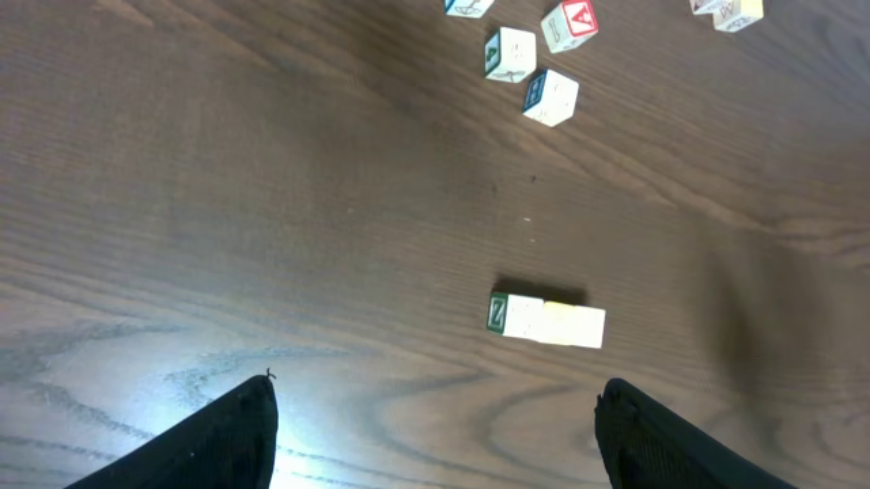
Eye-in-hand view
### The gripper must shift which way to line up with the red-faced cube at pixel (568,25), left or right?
right

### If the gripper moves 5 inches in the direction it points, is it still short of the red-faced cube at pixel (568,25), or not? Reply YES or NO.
YES

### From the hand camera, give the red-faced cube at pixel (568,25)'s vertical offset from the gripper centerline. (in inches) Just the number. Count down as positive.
-3

